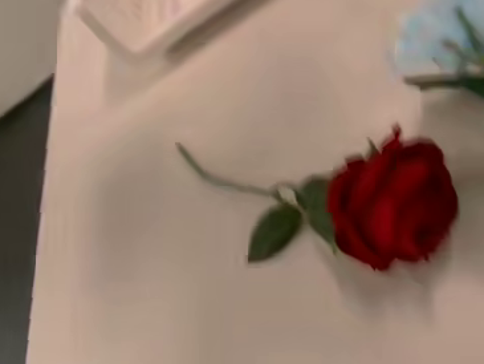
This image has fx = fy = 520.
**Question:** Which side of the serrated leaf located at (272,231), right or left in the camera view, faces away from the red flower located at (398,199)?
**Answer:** left

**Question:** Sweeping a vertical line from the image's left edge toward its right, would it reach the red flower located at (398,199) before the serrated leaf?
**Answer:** no

